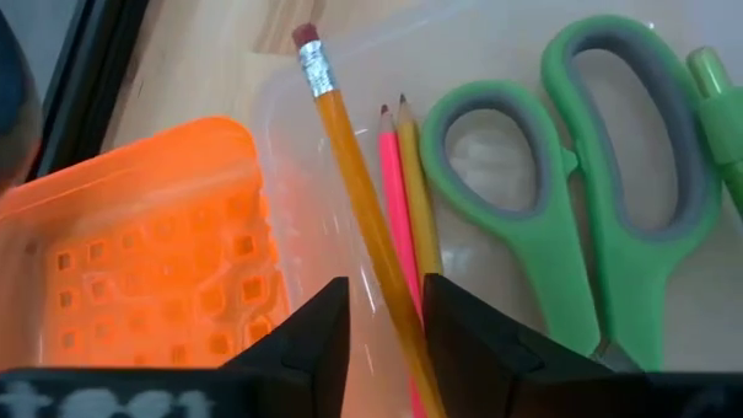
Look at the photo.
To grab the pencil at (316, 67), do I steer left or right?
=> left
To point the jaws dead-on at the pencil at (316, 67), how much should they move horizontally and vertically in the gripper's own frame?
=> left by 2.0 centimetres, then up by 5.9 centimetres
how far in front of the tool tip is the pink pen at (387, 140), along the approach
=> 4.0 centimetres
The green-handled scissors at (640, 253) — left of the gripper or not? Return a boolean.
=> false
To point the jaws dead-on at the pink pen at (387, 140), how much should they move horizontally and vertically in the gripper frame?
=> right by 0.1 centimetres, then up by 3.6 centimetres
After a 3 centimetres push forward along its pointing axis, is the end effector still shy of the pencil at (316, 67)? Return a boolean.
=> false
